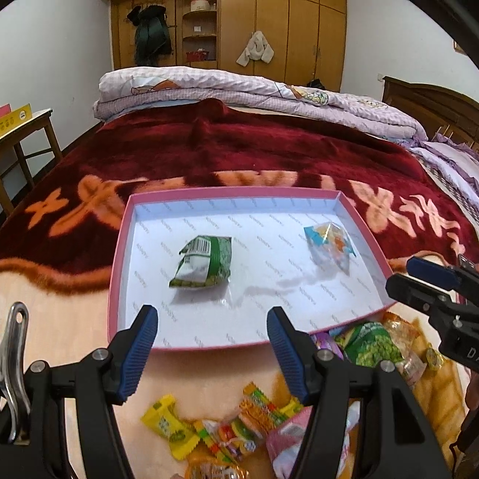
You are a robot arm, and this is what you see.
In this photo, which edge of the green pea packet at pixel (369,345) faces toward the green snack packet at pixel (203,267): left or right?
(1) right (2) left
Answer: (2) left
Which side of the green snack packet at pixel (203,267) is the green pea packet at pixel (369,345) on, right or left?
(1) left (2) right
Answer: (2) right
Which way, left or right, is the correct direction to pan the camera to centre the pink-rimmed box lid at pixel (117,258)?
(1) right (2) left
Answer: (2) left
